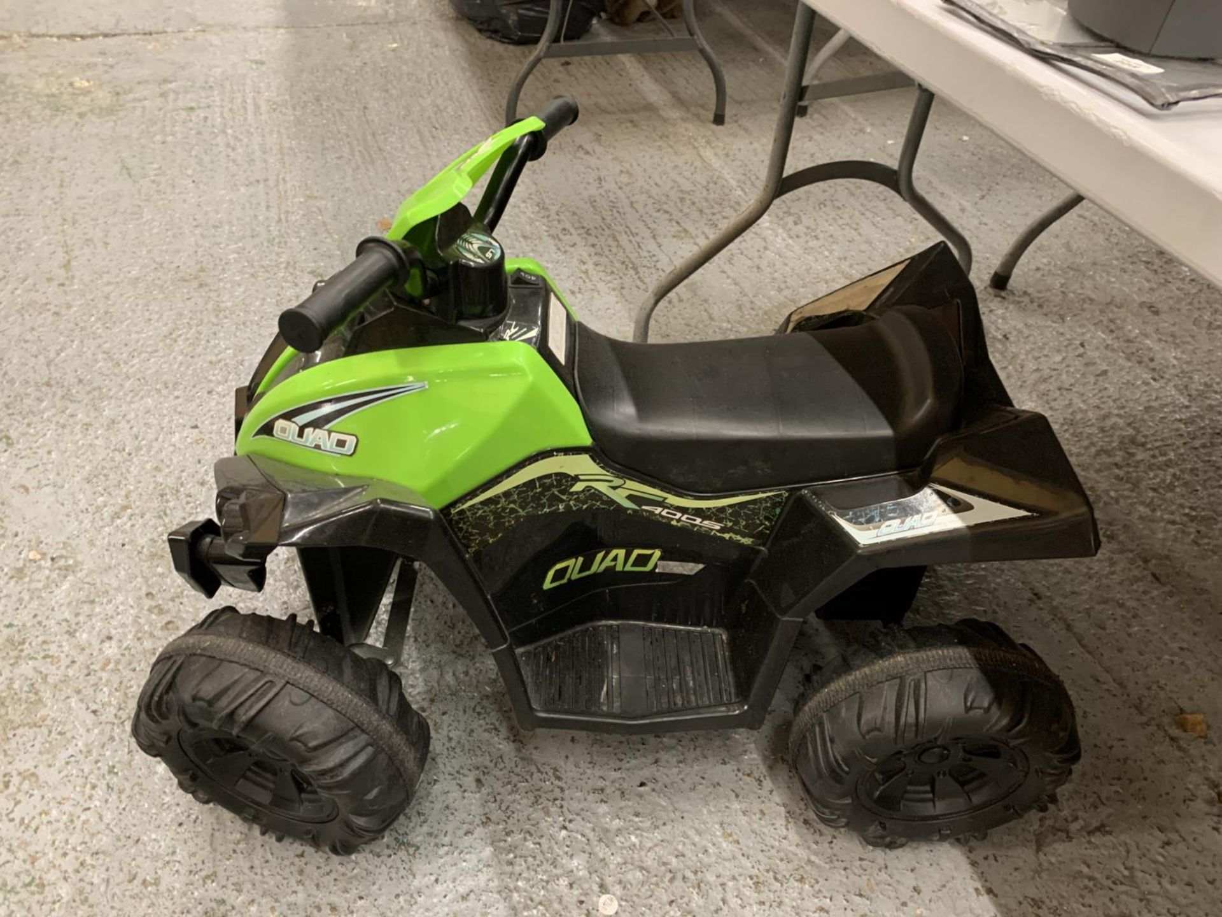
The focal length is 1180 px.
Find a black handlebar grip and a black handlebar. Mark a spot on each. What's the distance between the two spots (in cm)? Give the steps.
Black handlebar grip: pixel (341, 295), depth ≈ 71.3 cm
Black handlebar: pixel (402, 257), depth ≈ 75.4 cm
Difference across the image ≈ 4.2 cm
Depth difference = 75.4 − 71.3 = 4.1 cm
Distance = √(difference across the image² + depth difference²) = √(4.2² + 4.1²) = 5.9 cm
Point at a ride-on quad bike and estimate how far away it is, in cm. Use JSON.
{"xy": [616, 532], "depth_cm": 94.3}
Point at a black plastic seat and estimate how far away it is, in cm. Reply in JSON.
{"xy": [772, 401], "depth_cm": 89.5}
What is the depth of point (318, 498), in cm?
83.2
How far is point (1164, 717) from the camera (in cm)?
111.9
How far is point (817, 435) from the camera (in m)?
0.875
